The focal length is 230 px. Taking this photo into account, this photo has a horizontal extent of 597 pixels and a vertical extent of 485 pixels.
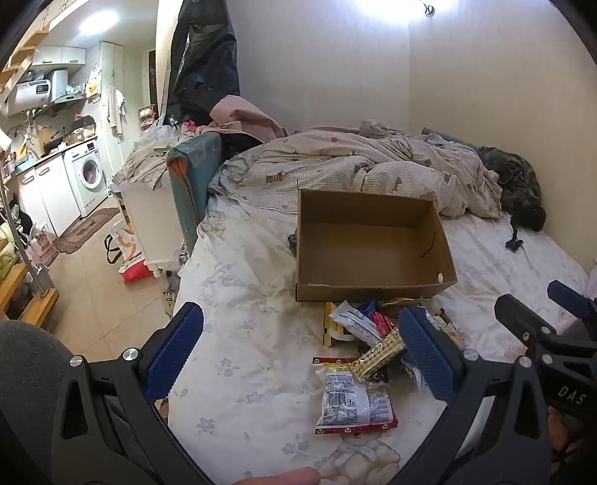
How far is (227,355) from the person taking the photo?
0.30 meters

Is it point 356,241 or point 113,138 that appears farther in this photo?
point 113,138

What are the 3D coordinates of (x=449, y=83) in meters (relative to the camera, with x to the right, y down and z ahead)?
(1.081, -1.128, 1.101)

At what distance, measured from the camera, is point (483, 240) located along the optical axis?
21.65 inches

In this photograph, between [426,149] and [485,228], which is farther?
[426,149]

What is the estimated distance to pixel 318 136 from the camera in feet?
2.73

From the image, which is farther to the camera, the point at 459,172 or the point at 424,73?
the point at 424,73

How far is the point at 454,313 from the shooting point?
1.148ft

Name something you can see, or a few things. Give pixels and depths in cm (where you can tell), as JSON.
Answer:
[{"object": "teal chair", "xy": [190, 175], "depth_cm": 56.4}, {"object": "shopping bag", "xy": [127, 254], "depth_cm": 106.5}, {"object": "red-edged white packet", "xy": [351, 403], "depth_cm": 21.5}, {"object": "yellow checked bar", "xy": [379, 354], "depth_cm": 25.2}, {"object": "tiled floor", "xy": [93, 291]}, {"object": "empty brown cardboard box", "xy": [373, 257], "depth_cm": 45.6}]

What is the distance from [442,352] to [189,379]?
12.83 inches

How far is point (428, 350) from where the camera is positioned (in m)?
0.07

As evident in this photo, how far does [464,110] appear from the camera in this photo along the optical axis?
1.08m

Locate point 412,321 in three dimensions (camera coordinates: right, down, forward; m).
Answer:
(0.051, 0.037, 0.092)

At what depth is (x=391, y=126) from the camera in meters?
1.70

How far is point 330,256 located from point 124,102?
359.9 centimetres

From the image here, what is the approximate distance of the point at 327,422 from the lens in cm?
19.9

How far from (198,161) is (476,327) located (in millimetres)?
788

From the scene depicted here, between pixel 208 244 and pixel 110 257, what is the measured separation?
3.513 ft
